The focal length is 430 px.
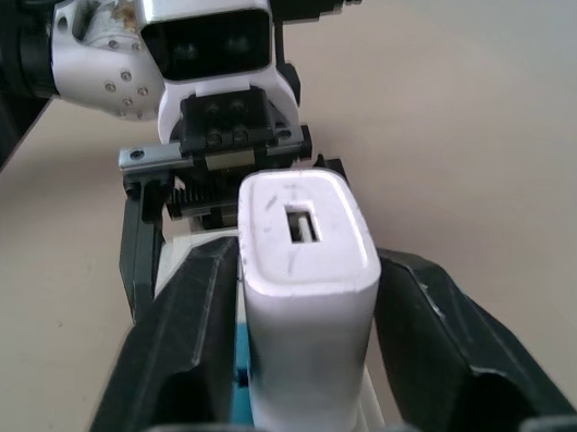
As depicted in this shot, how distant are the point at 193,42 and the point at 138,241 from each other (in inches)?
2.75

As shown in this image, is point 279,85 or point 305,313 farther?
point 279,85

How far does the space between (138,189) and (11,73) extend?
0.135 metres

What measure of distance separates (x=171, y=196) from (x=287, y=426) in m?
0.102

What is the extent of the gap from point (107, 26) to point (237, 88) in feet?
0.324

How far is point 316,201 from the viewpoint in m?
0.089

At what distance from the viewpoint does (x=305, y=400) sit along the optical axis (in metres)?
0.088

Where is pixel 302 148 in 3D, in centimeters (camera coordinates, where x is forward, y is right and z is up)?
(15.8, 0.5, 2.5)

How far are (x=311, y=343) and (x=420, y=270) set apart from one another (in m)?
0.025

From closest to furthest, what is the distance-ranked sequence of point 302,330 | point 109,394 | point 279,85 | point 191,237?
point 109,394
point 302,330
point 191,237
point 279,85

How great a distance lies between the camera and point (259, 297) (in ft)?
0.233

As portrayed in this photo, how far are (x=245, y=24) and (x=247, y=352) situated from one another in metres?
0.099

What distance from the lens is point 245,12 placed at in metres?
0.128

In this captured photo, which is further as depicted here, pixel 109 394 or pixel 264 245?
pixel 264 245

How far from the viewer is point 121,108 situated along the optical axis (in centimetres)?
24.6

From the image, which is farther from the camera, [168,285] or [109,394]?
[168,285]

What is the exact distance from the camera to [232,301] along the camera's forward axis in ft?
0.269

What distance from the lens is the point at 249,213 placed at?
0.278 feet

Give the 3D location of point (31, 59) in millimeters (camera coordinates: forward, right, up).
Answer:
(221, -138, 84)

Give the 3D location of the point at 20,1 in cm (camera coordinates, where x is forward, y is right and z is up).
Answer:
(21.0, -13.7, 10.9)

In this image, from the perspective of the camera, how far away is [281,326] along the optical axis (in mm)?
75

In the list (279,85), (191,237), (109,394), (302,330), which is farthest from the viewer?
(279,85)

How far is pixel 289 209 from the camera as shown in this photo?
0.289 feet
